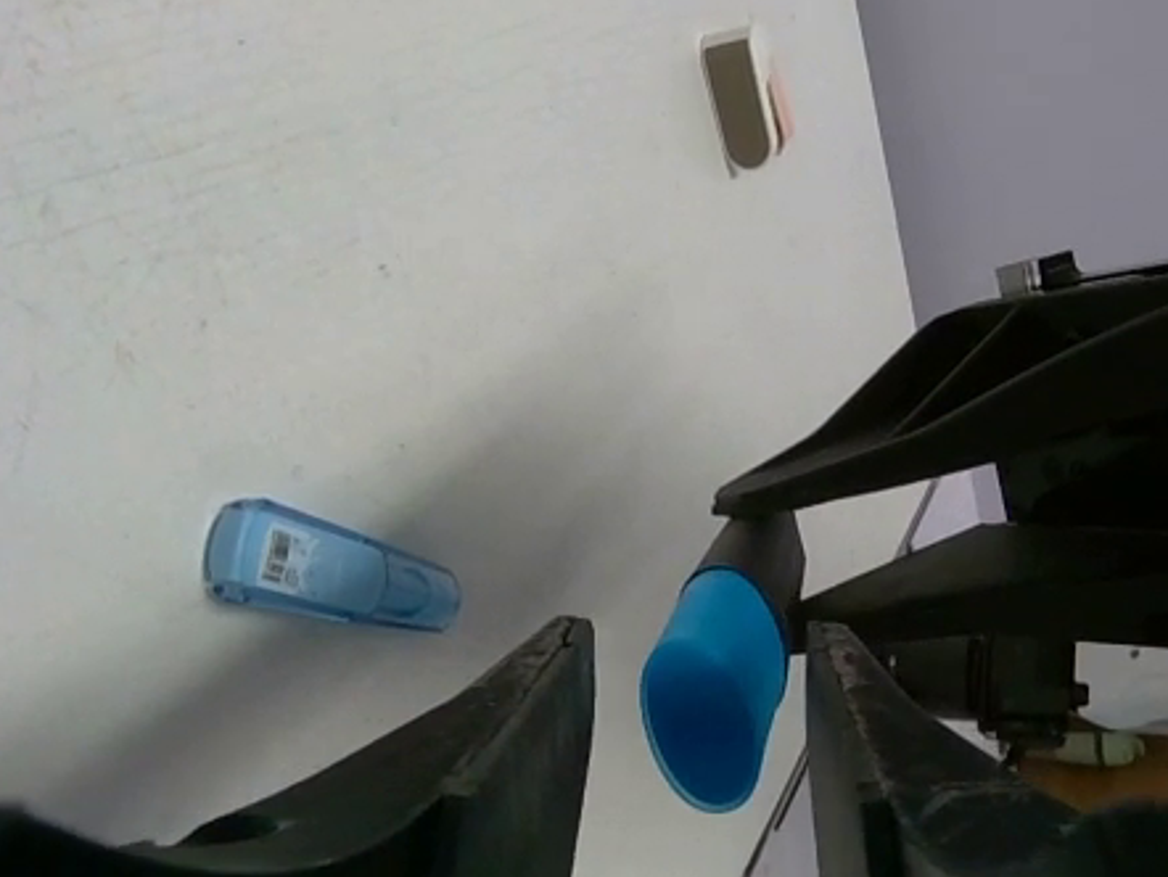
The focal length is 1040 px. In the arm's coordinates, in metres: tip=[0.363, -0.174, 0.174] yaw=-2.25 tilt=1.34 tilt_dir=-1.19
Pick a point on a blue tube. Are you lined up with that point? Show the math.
Blue tube: at (714, 677)
Going straight down, the gripper lands at: (696, 644)
Offset right in the image ≈ -0.006 m
Offset up in the image ≈ -0.005 m
Image right, in the arm's axes = (cos(yaw), sin(yaw)) = (cos(-2.25), sin(-2.25)) = (-0.628, -0.778)
Image up, in the arm's axes = (-sin(yaw), cos(yaw)) = (0.778, -0.628)
Move = offset right × image right + offset up × image up = -0.006 × (-0.628, -0.778) + (-0.005) × (0.778, -0.628) = (0.000, 0.008) m
Goal = tip + move = (0.363, -0.174) + (0.000, 0.008) = (0.363, -0.166) m
Length of the move = √(0.000² + 0.008²) = 0.008 m
Lined up (within 0.02 m)? 0.008 < 0.02, so yes
